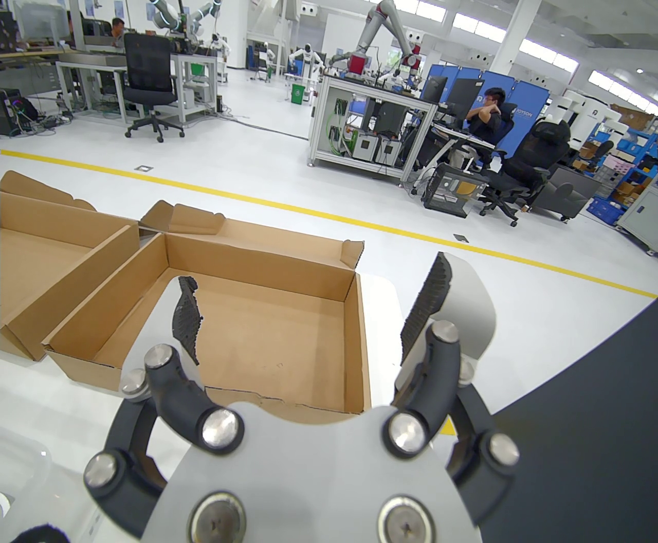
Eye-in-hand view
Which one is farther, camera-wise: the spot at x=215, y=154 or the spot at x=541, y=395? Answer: the spot at x=215, y=154
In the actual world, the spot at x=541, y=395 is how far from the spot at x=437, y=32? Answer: 7.31 m
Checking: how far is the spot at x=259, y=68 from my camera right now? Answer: 5.82 m
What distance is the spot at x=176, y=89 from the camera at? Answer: 2.71 m
